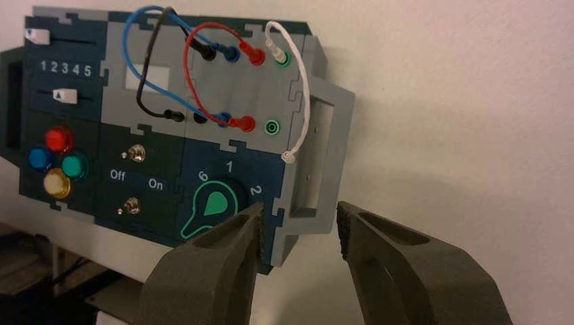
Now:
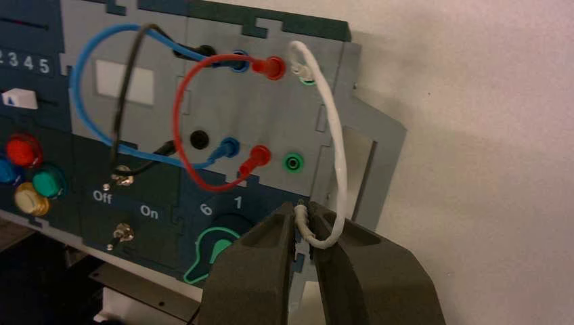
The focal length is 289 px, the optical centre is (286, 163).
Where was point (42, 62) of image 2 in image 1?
[86, 68]
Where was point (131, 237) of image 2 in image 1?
[138, 210]
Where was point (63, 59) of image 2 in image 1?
[102, 64]
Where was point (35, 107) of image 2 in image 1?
[75, 102]
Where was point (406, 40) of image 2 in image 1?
[361, 51]
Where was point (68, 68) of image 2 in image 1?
[105, 70]
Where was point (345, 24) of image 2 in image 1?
[305, 24]
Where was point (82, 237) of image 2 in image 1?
[95, 216]
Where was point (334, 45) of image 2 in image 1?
[298, 39]
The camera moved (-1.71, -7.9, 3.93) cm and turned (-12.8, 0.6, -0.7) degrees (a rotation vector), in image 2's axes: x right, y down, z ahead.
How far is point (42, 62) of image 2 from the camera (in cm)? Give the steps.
In image 1: (86, 68)
Lens distortion: small
Corrected for the turn = (86, 68) rotated by (12.8, -0.6, 0.7) degrees = (61, -15)
Disparity in y = -15 - 62 = -77 px
Pixels from centre = -15 - 163 = -178 px
Depth = (focal length * move down - pixels from centre * move ahead) / disparity = (289 * (-7.9) - (-178) * 3.93) / (-77) = (-2283.1 - (-699.54)) / (-77) = -1583.56 / (-77) = 20.6 cm
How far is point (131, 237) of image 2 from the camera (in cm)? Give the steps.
In image 1: (138, 210)
Lens distortion: small
Corrected for the turn = (138, 210) rotated by (12.8, -0.6, 0.7) degrees = (136, 143)
Disparity in y = 143 - 237 = -94 px
Pixels from centre = 143 - 163 = -20 px
Depth = (focal length * move down - pixels from centre * move ahead) / disparity = (289 * (-7.9) - (-20) * 3.93) / (-94) = (-2283.1 - (-78.6)) / (-94) = -2204.5 / (-94) = 23.5 cm
